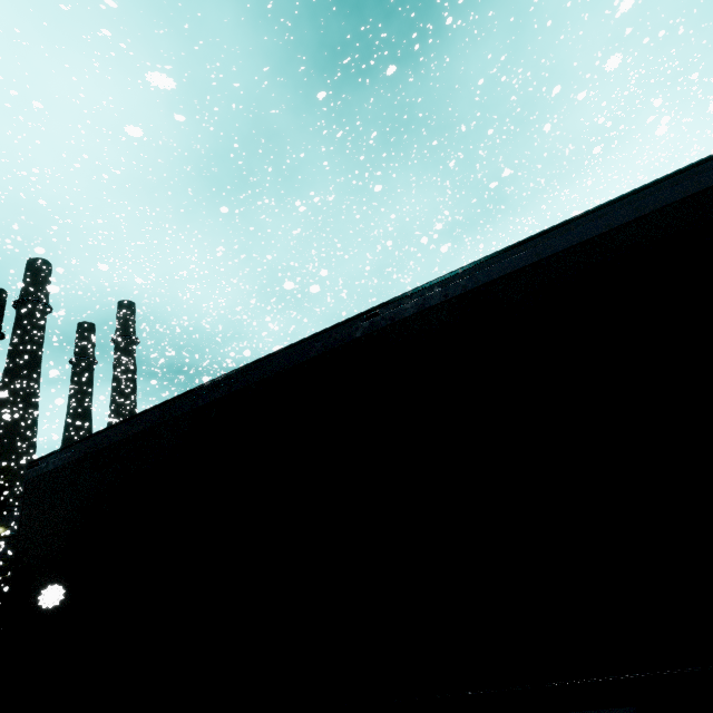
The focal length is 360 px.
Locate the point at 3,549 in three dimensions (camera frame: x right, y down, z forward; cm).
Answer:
(-4049, 2220, 4094)

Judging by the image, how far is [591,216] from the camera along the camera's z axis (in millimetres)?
2732

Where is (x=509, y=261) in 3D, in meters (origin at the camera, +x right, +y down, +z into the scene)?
(1.22, -0.76, 2.83)

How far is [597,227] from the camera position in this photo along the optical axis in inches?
104

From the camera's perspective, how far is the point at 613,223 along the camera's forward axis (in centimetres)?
261

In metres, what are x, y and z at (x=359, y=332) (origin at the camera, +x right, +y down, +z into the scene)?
(0.02, -0.21, 3.19)

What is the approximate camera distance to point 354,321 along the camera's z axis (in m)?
3.31

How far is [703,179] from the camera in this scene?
245 cm

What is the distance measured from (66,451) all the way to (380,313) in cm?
431

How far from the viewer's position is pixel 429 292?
3.09 m

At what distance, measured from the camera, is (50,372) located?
7781mm

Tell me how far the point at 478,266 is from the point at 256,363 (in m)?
2.29

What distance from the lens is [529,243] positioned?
2.86 meters

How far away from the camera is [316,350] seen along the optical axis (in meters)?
3.32
